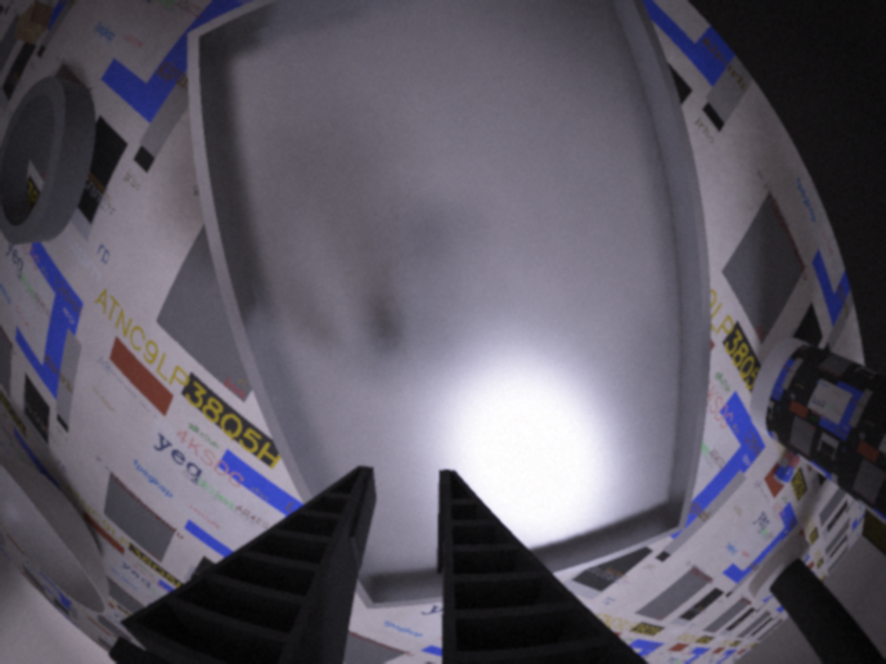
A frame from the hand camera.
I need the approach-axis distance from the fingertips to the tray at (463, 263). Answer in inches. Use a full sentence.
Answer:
The axial distance from the jaws to the tray is 1.9 inches.
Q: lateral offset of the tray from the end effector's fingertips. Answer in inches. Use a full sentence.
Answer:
The TCP must translate sideways to align with the tray, by 0.7 inches right.
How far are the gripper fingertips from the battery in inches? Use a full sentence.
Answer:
The distance separating the battery from the fingertips is 11.1 inches.
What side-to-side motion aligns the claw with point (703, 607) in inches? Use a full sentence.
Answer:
The TCP must translate sideways to align with point (703, 607), by 11.0 inches right.
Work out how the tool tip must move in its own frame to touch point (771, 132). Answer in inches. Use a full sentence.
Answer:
Along the gripper's own axes, point (771, 132) is offset from the fingertips by 7.8 inches right, 5.8 inches up and 2.4 inches forward.
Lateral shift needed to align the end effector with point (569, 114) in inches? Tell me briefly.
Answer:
Measured left/right from the fingertips, point (569, 114) sits 2.4 inches right.
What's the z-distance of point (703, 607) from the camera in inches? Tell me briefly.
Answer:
The camera is separated from point (703, 607) by 8.9 inches.
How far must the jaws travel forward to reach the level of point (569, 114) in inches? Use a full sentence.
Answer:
The fingertips would come level with point (569, 114) after a forward move of 2.1 inches.
